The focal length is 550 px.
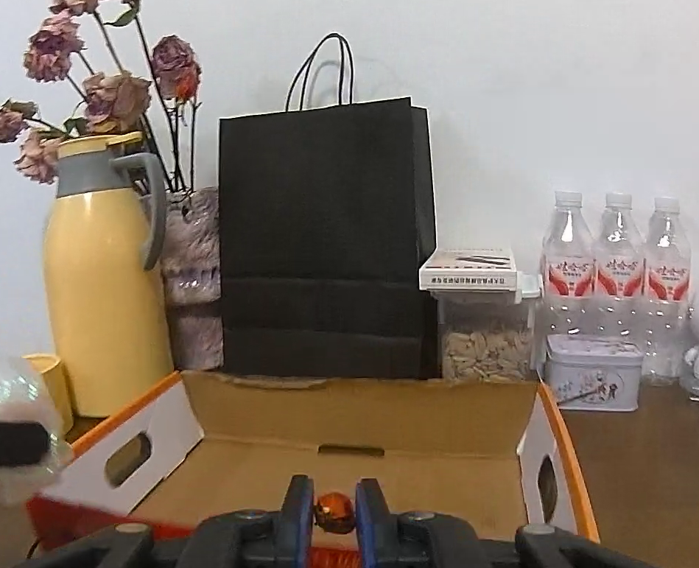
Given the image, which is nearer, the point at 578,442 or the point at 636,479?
the point at 636,479

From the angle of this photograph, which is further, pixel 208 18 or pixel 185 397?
pixel 208 18

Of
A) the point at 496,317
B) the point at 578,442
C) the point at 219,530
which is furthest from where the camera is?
the point at 496,317

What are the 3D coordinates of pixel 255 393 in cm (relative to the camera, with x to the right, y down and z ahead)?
(-8.2, 9.4, 46.4)

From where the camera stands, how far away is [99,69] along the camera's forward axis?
0.694 metres

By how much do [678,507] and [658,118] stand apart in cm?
41.3

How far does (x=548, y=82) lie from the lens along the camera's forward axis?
0.559m

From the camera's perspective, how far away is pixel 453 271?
1.643 feet

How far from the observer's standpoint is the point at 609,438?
0.453 meters

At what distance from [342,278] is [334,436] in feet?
0.623

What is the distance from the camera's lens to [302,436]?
45.6cm

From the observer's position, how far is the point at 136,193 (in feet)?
1.892

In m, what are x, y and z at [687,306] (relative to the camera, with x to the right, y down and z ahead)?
(0.376, 0.014, 0.530)

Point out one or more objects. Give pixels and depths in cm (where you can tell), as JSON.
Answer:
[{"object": "small orange bead", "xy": [336, 510]}, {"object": "box", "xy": [368, 446], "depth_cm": 44.5}]

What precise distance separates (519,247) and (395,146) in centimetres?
19.5

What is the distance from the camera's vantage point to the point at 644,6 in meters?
0.501

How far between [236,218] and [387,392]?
0.976 feet

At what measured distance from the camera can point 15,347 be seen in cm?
92.0
